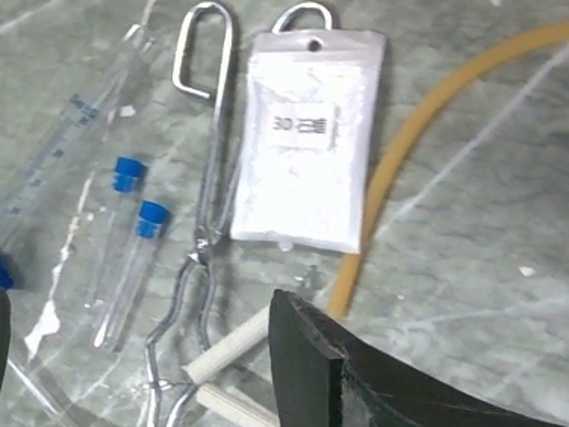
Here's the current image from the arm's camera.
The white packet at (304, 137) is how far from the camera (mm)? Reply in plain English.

The camera is 293 millimeters from the white packet at (304, 137).

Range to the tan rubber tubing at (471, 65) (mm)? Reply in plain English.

Maybe 280 millimeters.

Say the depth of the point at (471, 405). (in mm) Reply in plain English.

Depth: 86 millimeters.

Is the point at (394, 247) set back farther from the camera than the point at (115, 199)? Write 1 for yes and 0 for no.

0

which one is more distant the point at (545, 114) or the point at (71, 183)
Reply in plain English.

The point at (71, 183) is further.

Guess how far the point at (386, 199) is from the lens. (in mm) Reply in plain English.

It's about 291 millimeters away.

